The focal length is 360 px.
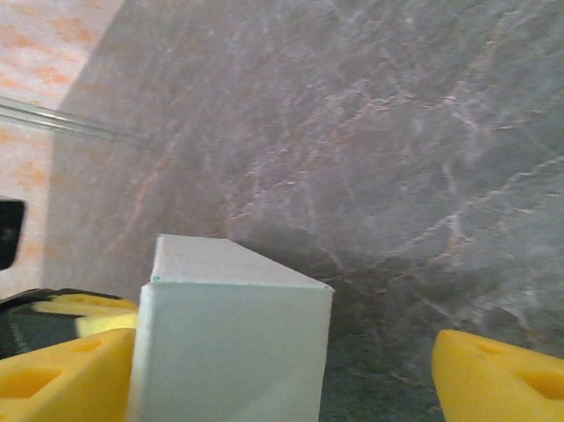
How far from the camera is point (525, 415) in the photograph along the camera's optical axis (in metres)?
0.06

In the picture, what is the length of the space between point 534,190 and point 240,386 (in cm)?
10.1

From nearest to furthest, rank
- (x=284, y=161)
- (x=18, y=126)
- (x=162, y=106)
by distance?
(x=284, y=161) → (x=162, y=106) → (x=18, y=126)

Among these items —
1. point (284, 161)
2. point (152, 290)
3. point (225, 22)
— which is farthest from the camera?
point (225, 22)

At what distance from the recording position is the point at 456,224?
0.408ft

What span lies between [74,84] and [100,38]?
0.14m

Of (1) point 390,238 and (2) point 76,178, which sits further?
(2) point 76,178

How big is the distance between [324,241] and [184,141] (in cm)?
16.8

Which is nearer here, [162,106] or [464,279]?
[464,279]

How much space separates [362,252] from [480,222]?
4.8 cm

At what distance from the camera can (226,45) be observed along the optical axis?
25.4 centimetres

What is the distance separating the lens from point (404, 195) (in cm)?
14.0

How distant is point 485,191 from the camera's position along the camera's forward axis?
11.9 cm

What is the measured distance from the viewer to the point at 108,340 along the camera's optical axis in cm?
8.3

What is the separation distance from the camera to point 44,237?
700 mm

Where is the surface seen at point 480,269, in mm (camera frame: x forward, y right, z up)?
(117, 65, -19)

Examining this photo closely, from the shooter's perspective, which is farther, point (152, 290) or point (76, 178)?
point (76, 178)

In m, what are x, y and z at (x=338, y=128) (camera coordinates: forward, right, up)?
(0.169, 0.026, 0.039)

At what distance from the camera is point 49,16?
1.571ft

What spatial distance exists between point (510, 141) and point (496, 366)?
0.08m

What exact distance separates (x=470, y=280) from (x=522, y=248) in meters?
0.02

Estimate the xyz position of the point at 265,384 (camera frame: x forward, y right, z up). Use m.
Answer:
(0.078, -0.004, -0.038)

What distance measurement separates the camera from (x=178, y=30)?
0.32 metres
